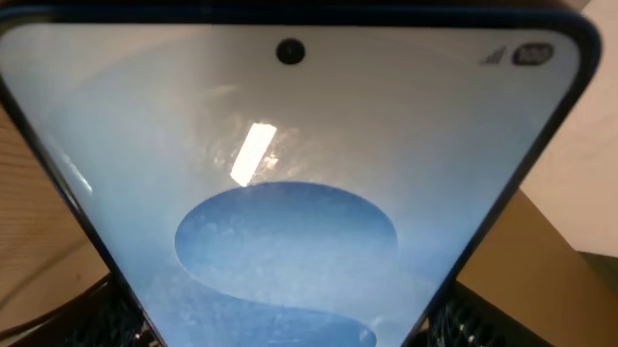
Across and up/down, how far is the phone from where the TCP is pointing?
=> Right 0.0 inches; up 2.0 inches.
